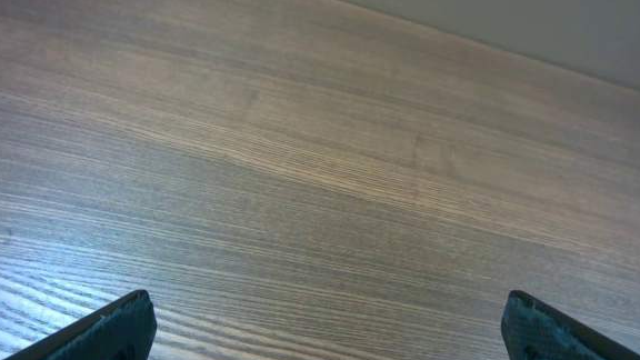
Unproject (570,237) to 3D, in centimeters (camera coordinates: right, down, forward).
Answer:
(22.6, 5.2, 31.5)

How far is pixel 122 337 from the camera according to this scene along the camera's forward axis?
3.24 inches

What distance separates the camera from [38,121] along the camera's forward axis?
0.921ft

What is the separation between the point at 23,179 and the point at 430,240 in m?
0.292

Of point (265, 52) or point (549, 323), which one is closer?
point (549, 323)

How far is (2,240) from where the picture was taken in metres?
0.217

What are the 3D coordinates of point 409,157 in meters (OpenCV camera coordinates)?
(0.086, -0.022, 0.343)

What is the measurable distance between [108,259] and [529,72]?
0.577m

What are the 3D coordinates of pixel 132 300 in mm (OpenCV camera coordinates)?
(-45, 29, 87)

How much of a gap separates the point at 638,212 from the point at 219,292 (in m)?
0.416

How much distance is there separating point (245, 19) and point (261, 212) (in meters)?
0.296

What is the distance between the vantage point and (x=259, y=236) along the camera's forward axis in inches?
9.98

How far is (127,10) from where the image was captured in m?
0.412

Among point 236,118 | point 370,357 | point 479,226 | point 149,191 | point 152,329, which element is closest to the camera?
point 152,329

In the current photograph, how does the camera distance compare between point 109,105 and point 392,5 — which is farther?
point 392,5

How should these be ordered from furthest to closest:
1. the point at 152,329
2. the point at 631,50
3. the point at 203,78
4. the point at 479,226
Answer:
1. the point at 631,50
2. the point at 203,78
3. the point at 479,226
4. the point at 152,329

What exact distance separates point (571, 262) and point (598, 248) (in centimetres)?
4.2

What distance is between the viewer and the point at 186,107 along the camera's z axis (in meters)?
0.326

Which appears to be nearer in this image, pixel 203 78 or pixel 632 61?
pixel 203 78

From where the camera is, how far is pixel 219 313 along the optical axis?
8.43 inches

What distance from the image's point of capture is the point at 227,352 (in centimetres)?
20.1

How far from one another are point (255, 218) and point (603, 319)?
0.275m

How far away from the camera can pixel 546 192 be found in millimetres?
350
